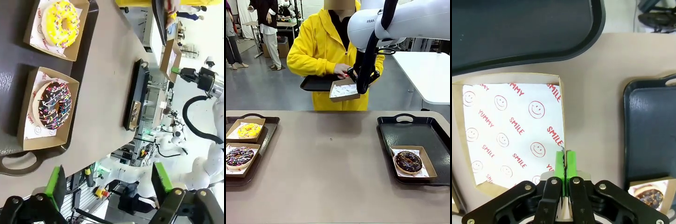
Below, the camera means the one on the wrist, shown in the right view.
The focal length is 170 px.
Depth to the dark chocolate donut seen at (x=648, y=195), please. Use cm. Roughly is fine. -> It's roughly 34 cm from the lens.
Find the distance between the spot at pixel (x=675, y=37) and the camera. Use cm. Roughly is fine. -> Close to 30 cm.
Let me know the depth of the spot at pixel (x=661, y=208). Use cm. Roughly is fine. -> It's 35 cm away.
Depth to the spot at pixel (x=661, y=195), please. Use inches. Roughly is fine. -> Roughly 13 in.
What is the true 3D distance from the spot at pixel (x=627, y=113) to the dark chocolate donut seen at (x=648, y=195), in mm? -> ~209 mm
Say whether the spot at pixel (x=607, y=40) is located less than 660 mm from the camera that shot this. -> yes
